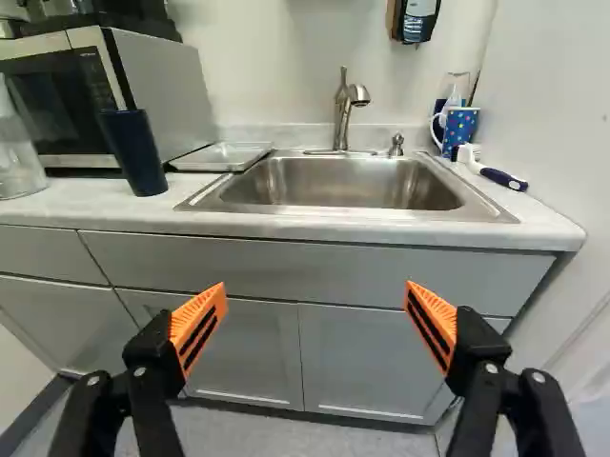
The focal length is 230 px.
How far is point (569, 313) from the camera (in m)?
0.33
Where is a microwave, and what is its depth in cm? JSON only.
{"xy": [143, 87], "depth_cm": 49.7}
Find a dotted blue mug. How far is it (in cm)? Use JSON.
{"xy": [460, 129], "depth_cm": 62.4}
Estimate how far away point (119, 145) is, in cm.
40.6
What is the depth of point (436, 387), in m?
0.56
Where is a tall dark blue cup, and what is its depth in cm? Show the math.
Pixel: (134, 154)
Edge pixels: (120, 111), (147, 196)
Apparent size = √((147 - 120)² + (196 - 111)²) = 89 px
Physical size ≈ 15.8 cm
Distance = focal length × physical size / apparent size = 230 × 15.8 / 89 = 40.8 cm
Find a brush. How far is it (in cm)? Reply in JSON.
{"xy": [502, 178], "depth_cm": 47.8}
